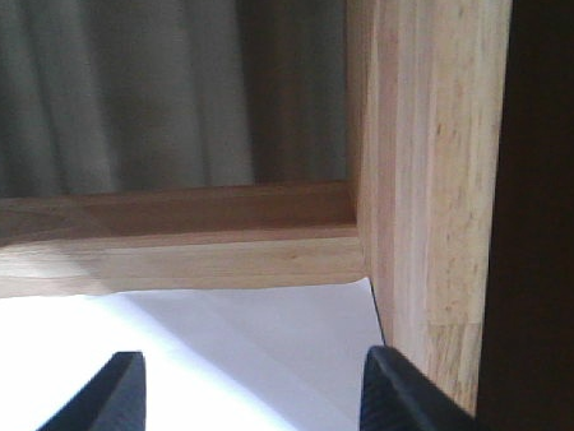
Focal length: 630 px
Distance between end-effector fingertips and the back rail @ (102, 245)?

28.5 cm

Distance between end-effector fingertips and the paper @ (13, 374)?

19.9 cm

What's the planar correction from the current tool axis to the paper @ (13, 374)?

left 10.5 cm and down 8.8 cm

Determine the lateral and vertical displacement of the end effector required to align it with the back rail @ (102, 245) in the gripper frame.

left 8.9 cm and down 7.3 cm

